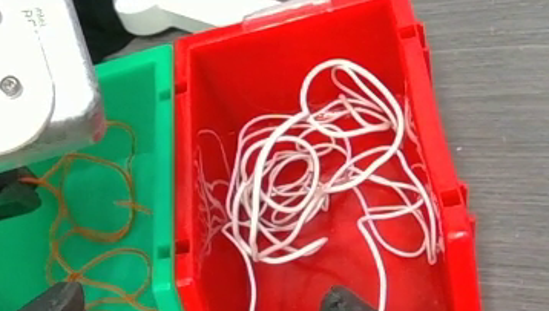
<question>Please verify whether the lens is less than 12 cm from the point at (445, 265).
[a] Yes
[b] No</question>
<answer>[b] No</answer>
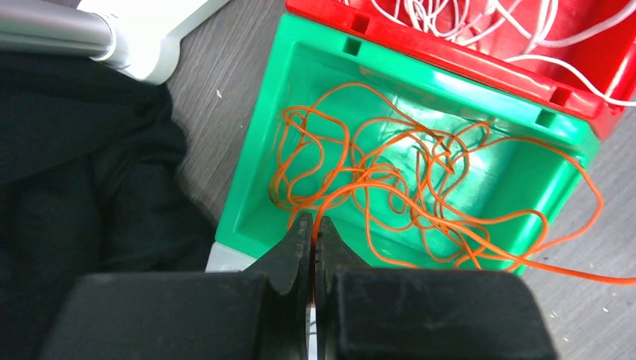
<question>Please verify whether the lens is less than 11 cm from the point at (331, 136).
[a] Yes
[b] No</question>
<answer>[b] No</answer>
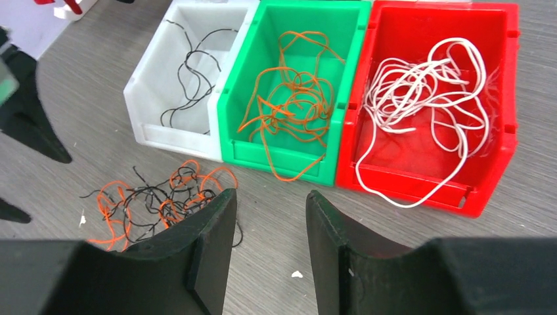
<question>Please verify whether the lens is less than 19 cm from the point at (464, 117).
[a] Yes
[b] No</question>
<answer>[b] No</answer>
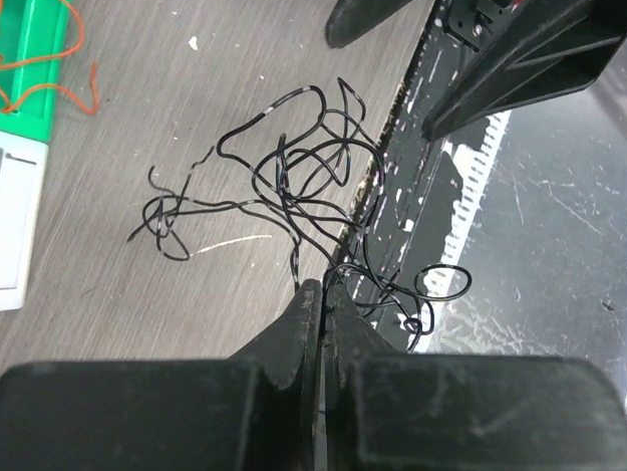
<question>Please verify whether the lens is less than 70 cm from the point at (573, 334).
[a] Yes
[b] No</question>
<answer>[a] Yes</answer>
